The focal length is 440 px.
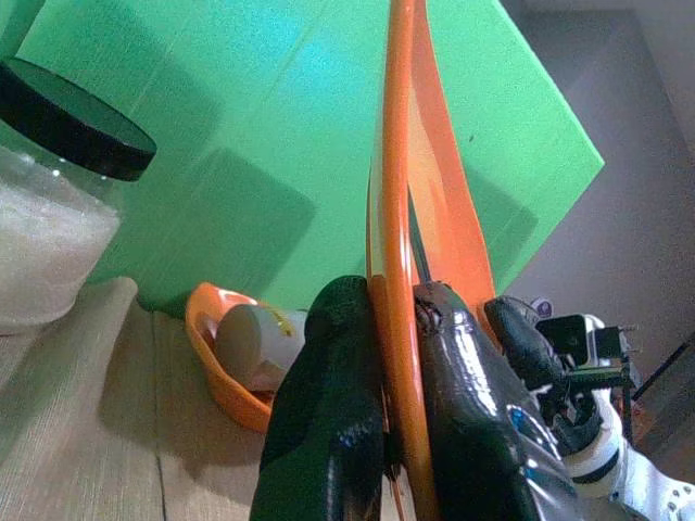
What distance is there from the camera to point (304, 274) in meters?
0.51

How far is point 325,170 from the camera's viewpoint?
1.513 feet

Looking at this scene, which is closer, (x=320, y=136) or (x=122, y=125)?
(x=122, y=125)

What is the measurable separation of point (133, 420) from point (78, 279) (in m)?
0.11

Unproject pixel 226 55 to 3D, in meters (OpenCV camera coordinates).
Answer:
(-0.106, -0.173, 0.374)

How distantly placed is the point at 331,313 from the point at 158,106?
361mm

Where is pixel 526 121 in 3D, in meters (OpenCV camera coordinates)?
(0.208, -0.165, 0.525)

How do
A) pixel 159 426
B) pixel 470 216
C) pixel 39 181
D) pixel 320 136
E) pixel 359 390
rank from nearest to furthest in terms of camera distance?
1. pixel 359 390
2. pixel 470 216
3. pixel 39 181
4. pixel 159 426
5. pixel 320 136

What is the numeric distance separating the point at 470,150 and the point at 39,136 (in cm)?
41.5

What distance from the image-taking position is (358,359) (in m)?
0.06

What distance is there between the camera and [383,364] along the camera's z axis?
6.7cm

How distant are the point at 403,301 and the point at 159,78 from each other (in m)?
0.37

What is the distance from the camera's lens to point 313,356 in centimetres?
6.8

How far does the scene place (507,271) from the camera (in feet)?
2.15

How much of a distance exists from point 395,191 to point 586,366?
0.937 feet

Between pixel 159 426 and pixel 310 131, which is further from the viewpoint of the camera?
pixel 310 131

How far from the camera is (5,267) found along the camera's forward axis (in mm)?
269

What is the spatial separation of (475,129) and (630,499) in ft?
1.23

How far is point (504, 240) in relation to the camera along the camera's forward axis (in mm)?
613

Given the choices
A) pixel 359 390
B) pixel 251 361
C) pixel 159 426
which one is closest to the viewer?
pixel 359 390

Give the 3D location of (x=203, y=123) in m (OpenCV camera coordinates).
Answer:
(-0.131, -0.121, 0.390)

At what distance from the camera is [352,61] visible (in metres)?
0.42

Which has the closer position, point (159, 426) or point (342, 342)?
point (342, 342)
